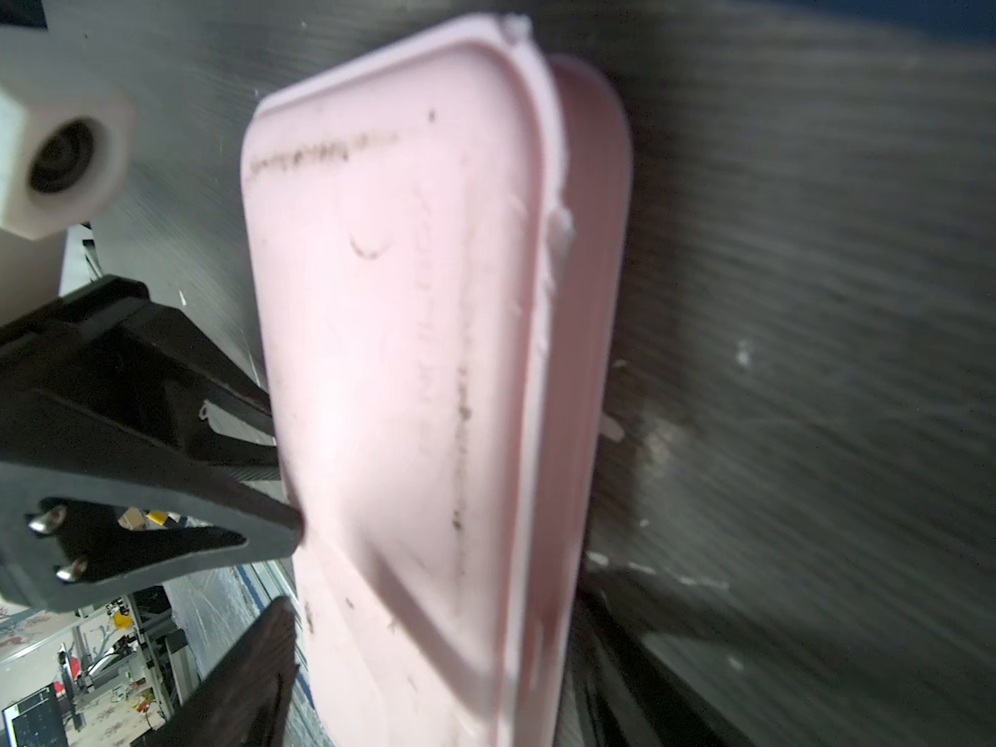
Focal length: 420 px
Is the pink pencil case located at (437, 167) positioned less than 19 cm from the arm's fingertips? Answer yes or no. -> Yes.
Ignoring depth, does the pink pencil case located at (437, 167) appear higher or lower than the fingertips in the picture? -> Higher.
